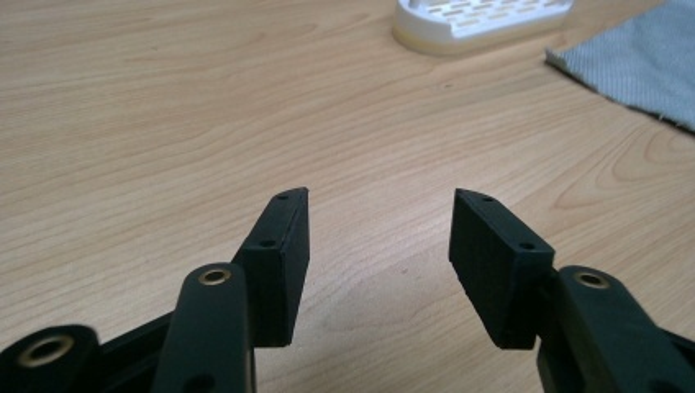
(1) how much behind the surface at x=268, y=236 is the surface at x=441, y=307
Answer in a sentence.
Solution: The difference in camera distance, the surface at x=441, y=307 minus the surface at x=268, y=236, is 6.4 cm.
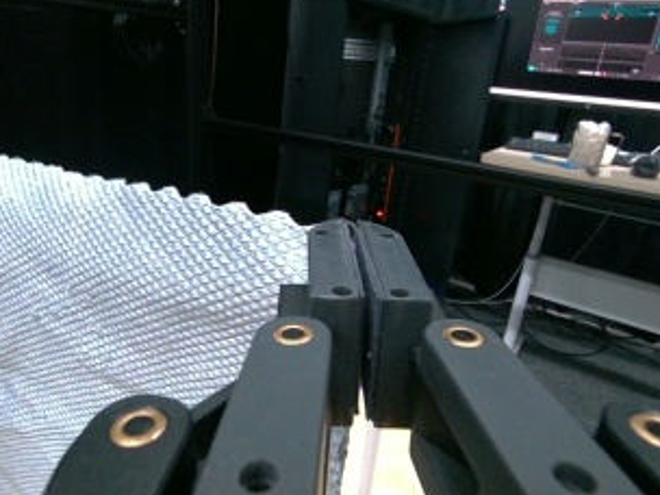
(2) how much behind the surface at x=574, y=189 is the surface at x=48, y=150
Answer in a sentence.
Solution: The difference in camera distance, the surface at x=48, y=150 minus the surface at x=574, y=189, is 20.1 cm.
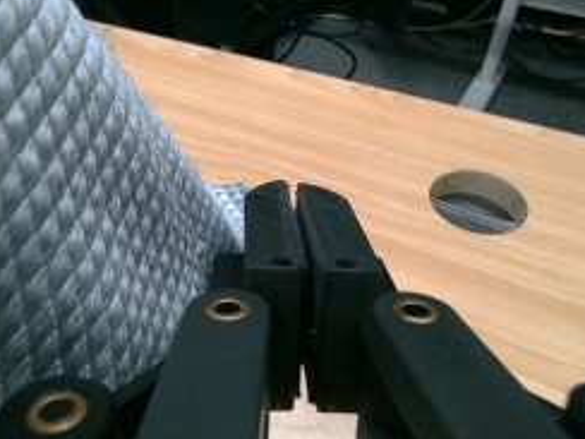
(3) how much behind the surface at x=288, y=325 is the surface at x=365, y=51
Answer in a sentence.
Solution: The difference in camera distance, the surface at x=365, y=51 minus the surface at x=288, y=325, is 158.9 cm.
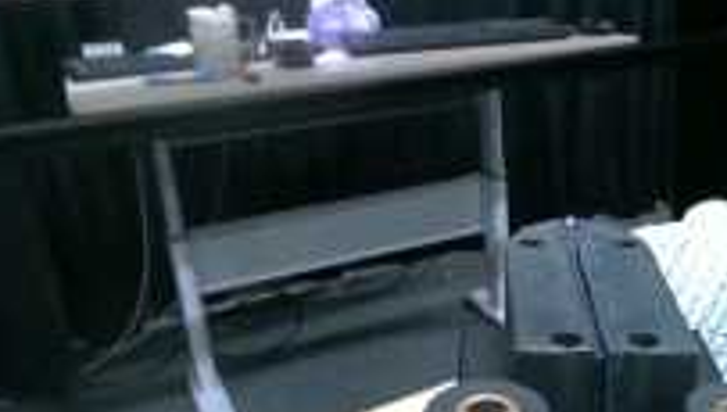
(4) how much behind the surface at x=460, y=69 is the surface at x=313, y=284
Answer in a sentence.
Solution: The difference in camera distance, the surface at x=313, y=284 minus the surface at x=460, y=69, is 105.0 cm.
